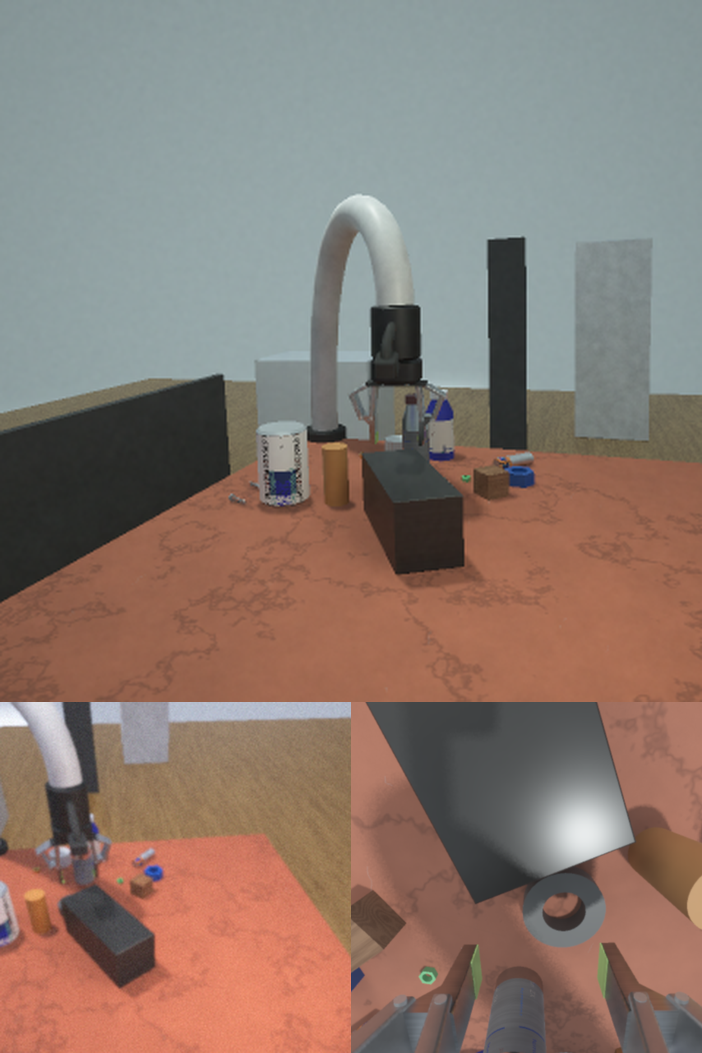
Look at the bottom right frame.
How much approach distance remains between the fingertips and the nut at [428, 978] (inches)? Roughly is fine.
3 in
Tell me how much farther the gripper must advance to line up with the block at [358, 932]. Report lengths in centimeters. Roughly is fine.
4 cm
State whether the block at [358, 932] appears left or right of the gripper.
Left
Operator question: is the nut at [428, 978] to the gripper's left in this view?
Yes
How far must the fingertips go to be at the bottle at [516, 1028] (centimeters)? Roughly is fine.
7 cm
